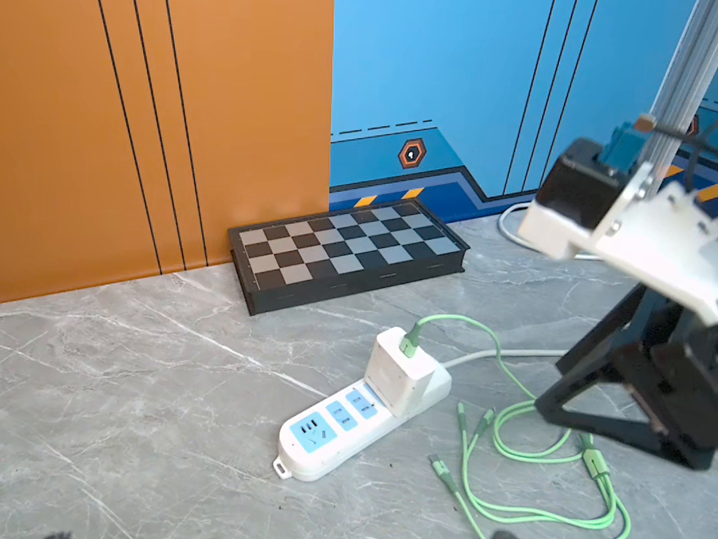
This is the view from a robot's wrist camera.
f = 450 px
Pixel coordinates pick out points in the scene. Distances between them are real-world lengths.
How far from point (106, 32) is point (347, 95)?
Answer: 0.310m
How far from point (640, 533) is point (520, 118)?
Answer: 0.574m
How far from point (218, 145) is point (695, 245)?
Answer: 0.517m
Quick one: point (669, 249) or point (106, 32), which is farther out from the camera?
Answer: Point (106, 32)
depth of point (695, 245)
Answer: 0.256m
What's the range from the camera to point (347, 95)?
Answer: 0.643m
